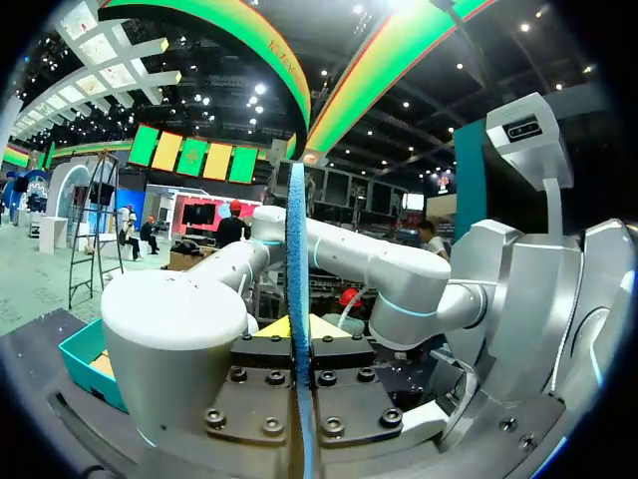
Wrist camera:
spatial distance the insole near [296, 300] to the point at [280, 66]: 4.6 meters
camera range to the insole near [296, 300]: 0.1 meters
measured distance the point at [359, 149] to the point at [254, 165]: 3.8 meters
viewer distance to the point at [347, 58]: 3.5 meters
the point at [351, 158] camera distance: 7.1 meters
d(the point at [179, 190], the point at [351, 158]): 6.1 meters
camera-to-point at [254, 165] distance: 6.6 meters
